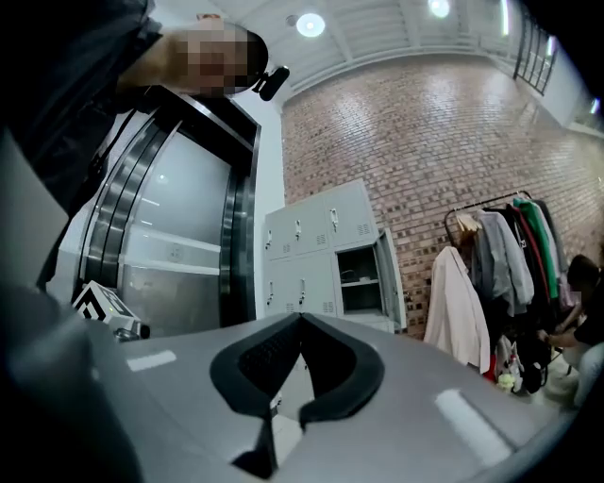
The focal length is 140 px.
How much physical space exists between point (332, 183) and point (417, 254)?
3.564 feet

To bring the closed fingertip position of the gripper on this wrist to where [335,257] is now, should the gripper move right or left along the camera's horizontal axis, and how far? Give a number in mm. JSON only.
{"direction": "right", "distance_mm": 212}

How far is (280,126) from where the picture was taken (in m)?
2.274

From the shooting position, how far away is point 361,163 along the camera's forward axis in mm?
1377

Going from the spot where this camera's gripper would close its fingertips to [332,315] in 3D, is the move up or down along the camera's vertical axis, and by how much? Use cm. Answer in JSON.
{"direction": "down", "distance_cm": 41.0}

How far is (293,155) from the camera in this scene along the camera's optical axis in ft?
6.233

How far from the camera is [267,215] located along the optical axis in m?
1.279

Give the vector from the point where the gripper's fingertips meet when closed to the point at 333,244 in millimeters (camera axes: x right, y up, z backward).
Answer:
(204, 24, -805)

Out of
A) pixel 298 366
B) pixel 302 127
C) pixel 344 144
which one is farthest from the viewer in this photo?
pixel 302 127

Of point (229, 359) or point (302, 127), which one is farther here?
point (302, 127)

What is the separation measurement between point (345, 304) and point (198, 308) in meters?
1.117

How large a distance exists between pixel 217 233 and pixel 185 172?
1.919 ft

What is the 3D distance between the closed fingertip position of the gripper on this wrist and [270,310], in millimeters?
1081

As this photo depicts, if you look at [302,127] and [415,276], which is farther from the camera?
[302,127]

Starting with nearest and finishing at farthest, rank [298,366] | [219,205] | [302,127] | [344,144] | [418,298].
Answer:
[298,366] → [418,298] → [219,205] → [344,144] → [302,127]

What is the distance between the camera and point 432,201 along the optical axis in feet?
3.175

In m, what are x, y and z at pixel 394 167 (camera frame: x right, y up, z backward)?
(0.915, 0.728, -1.189)

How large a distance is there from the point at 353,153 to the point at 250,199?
1.259 meters

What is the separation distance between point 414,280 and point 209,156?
6.991ft

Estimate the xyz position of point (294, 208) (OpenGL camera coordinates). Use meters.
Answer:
(-0.067, 0.254, -1.136)

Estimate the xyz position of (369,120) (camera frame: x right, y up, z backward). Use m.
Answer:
(0.867, 1.573, -1.439)

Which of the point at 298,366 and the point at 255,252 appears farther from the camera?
the point at 255,252

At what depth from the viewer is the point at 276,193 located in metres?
1.610

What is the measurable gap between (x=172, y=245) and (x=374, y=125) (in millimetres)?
2381

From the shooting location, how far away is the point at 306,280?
94.6 centimetres

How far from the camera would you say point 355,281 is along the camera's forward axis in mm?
912

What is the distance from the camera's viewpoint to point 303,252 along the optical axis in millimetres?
1007
